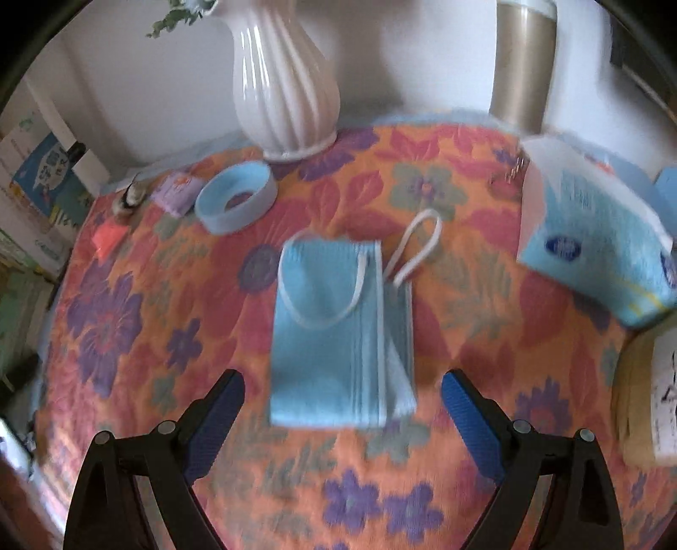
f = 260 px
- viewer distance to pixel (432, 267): 14.2 cm
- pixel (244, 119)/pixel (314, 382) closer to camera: Pixel (314, 382)
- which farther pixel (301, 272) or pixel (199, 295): Pixel (199, 295)
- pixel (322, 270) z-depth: 12.2 cm
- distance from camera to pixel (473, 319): 12.5 cm
